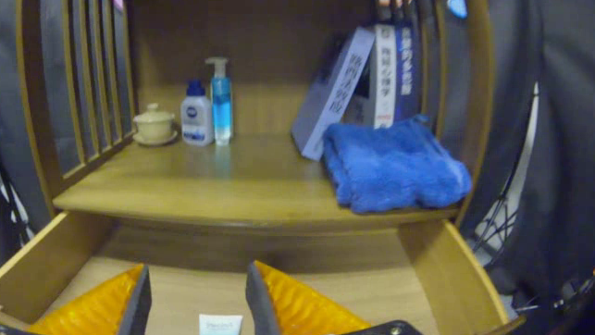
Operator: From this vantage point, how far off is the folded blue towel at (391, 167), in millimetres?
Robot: 336
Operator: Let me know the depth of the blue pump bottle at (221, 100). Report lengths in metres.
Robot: 0.536
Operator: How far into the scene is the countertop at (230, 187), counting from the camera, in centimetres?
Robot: 38.9
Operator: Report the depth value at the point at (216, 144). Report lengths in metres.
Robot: 0.563
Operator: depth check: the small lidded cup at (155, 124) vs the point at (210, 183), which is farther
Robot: small lidded cup at (155, 124)
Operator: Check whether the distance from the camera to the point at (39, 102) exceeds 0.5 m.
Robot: no
